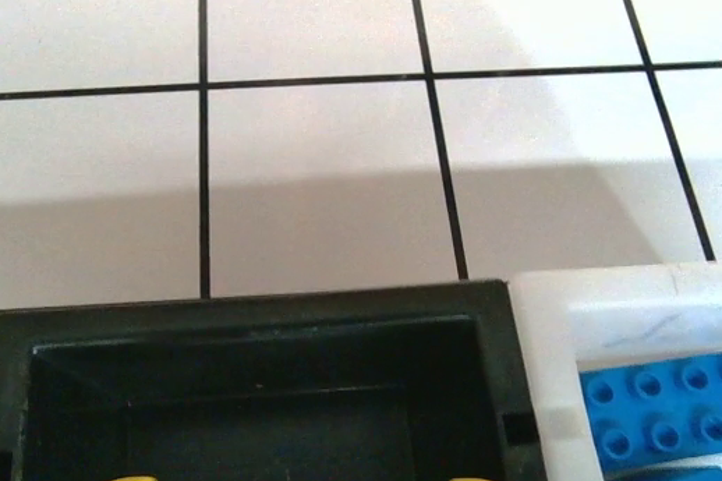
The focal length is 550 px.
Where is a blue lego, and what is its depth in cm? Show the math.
Position in the image: (675, 409)
Opposite edges: (660, 362), (674, 459)
Apparent size = √((674 - 660)² + (459 - 362)²) = 98 px
True size ≈ 3.1 cm
Depth = focal length × true size / apparent size = 550 × 3.1 / 98 = 17.4 cm
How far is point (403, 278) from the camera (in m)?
0.213
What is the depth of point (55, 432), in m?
0.131
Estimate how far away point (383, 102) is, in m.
0.239
